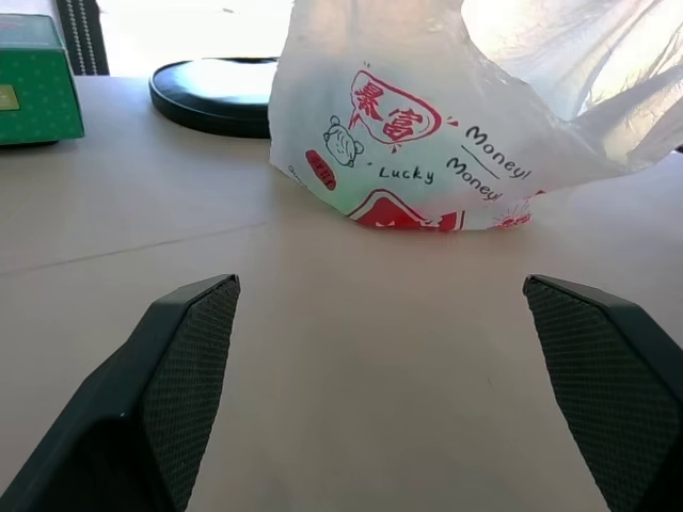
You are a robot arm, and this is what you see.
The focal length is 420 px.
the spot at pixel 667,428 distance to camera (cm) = 6.1
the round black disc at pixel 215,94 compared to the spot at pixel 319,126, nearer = spot at pixel 319,126
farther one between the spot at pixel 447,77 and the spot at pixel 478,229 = spot at pixel 478,229
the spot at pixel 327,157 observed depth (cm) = 30.6
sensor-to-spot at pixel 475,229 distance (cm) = 33.7
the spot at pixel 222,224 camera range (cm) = 29.4
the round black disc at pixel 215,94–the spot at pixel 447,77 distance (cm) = 29.2
